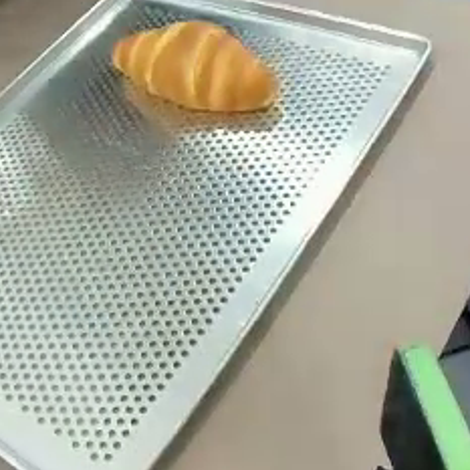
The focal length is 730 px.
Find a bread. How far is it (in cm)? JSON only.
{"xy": [188, 63], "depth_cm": 52.1}
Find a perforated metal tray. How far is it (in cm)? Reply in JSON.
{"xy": [103, 235], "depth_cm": 48.5}
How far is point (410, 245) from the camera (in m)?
0.42
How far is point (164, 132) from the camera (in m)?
0.54
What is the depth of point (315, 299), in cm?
41.6
